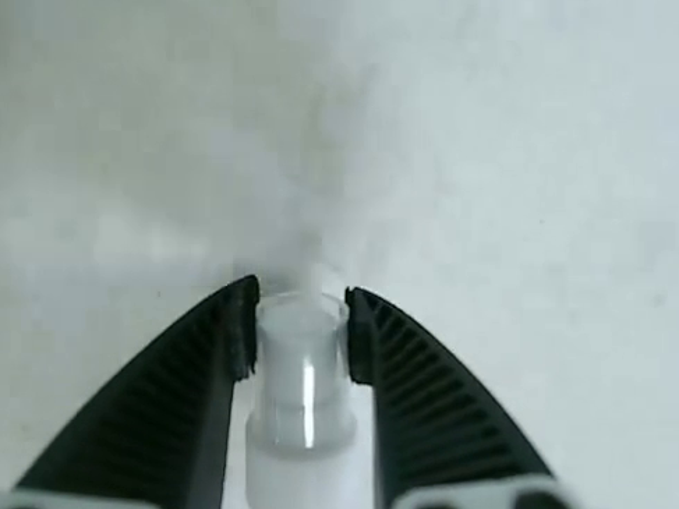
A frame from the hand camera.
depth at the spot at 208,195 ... 0.15 m.
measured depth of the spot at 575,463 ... 0.18 m.
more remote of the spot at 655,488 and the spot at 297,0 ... The spot at 655,488.
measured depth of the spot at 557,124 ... 0.15 m.
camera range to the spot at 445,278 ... 0.16 m.
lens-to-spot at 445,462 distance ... 0.09 m.
